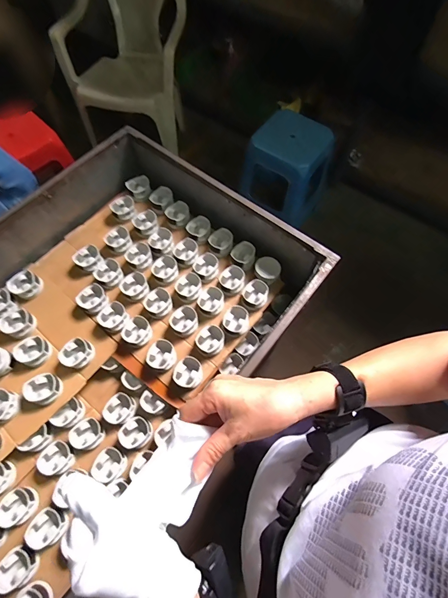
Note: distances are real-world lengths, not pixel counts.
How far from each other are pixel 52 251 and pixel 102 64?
1.04 m

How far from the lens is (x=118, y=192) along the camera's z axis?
1059mm

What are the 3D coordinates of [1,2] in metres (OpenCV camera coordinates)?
(-0.843, -1.123, 1.234)

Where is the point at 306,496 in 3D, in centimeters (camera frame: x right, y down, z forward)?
(8.5, 20.3, 33.5)

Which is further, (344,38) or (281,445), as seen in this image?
(344,38)

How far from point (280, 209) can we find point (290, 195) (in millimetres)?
89

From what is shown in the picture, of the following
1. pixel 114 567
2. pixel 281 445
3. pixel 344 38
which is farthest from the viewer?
pixel 344 38

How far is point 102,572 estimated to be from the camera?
10.38 inches

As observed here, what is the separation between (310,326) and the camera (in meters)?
1.45

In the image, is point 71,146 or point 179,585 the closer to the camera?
point 179,585

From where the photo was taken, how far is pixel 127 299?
3.028ft

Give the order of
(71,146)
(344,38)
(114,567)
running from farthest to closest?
(71,146) → (344,38) → (114,567)

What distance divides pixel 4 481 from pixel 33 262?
0.60m

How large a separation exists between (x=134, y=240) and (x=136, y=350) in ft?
1.15

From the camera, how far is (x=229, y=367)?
0.97m

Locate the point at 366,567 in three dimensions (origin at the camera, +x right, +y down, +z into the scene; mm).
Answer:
(93, 174, 211)

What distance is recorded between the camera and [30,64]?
1.38 meters

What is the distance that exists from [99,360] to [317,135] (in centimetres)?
115.0

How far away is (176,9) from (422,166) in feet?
4.20

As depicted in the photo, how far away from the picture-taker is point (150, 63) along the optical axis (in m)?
1.51

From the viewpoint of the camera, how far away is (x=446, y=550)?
0.601ft

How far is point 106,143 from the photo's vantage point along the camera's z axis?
0.98 m

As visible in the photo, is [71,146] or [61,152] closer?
[61,152]
